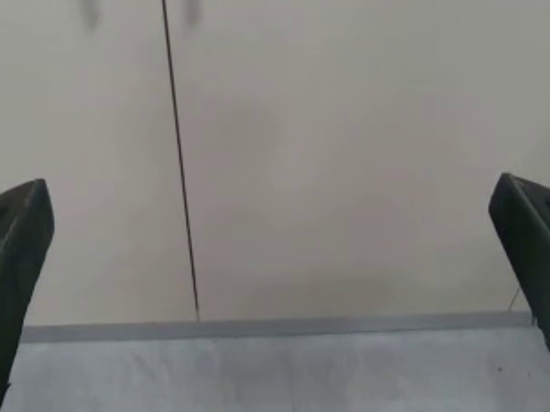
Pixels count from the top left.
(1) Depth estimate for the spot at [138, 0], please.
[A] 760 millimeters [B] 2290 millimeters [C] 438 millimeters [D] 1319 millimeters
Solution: [C]
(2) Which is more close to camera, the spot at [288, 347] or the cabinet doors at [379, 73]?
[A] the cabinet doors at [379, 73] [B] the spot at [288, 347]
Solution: [A]
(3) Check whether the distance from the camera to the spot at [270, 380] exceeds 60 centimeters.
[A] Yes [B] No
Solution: [A]
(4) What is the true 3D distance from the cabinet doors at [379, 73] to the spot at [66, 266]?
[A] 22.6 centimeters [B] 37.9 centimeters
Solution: [B]
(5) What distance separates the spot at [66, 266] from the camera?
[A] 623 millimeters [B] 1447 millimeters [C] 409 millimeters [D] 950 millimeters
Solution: [A]
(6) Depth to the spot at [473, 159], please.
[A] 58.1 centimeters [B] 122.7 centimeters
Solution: [A]
